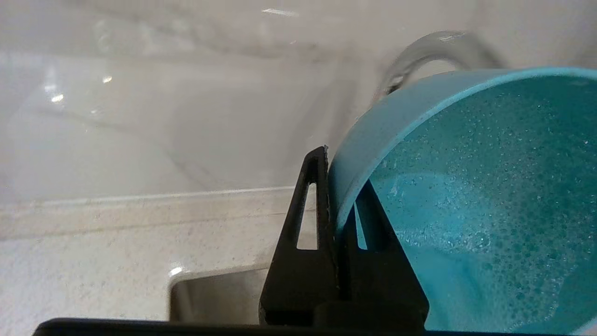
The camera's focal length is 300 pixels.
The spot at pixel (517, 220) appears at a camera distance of 15.0 cm.
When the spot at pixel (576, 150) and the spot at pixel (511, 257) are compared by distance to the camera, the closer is the spot at pixel (576, 150).
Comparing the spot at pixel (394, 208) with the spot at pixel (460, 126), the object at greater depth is the spot at pixel (394, 208).
